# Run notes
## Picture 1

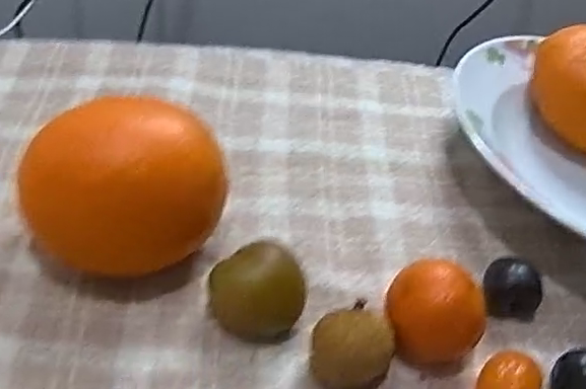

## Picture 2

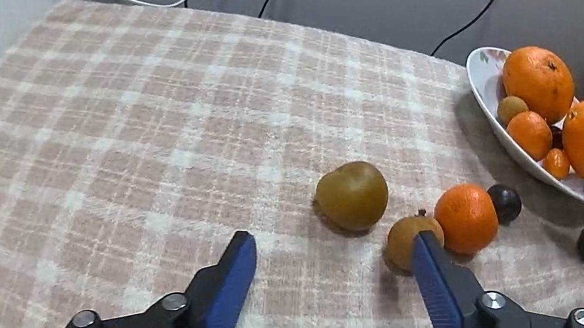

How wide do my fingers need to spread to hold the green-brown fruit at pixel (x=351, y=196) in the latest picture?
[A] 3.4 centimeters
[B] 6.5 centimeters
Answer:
A
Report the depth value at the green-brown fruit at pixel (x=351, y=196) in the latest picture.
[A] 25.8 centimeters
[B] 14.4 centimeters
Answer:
B
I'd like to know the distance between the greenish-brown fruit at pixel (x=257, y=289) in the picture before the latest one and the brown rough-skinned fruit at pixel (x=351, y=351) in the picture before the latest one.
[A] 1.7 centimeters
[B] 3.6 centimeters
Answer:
B
